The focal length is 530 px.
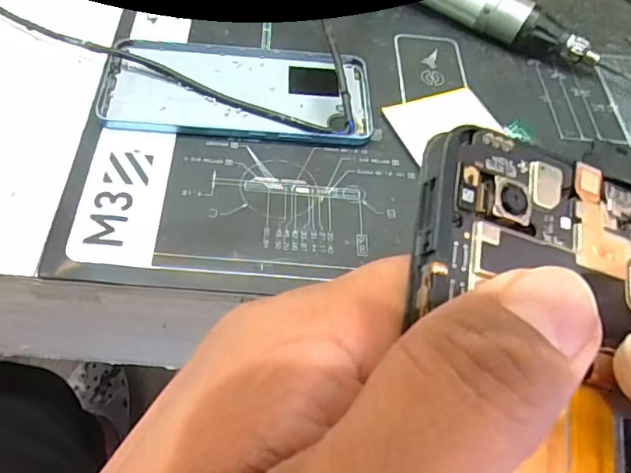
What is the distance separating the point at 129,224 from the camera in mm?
269

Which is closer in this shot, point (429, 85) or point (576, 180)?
point (576, 180)

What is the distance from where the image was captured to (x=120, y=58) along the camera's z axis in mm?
334

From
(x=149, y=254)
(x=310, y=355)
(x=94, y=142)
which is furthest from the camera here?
(x=94, y=142)

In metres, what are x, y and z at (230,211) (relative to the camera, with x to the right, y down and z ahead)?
(-0.046, -0.014, 0.286)

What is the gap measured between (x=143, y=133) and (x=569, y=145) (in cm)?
26.6

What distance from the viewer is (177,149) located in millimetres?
303

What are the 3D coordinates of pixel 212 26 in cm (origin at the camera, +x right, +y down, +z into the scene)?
(-7.4, -14.8, 37.2)

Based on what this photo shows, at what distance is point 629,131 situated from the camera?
36.8 centimetres

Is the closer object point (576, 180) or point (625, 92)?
point (576, 180)

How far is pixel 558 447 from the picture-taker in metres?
0.102

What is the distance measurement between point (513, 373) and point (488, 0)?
36.9 centimetres

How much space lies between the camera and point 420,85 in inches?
14.34

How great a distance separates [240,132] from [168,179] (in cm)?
5.3

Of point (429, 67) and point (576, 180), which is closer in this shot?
point (576, 180)

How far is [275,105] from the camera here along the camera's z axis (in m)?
0.333

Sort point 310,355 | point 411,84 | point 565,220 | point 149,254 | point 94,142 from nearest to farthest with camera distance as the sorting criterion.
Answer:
point 310,355 → point 565,220 → point 149,254 → point 94,142 → point 411,84

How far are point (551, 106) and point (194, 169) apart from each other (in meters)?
0.242

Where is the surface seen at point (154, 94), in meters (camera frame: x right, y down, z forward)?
(-0.100, -0.088, 0.324)

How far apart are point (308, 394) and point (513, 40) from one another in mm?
376

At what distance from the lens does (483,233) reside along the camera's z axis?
0.104 meters

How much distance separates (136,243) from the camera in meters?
0.264

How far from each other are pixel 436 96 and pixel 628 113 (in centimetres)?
13.3
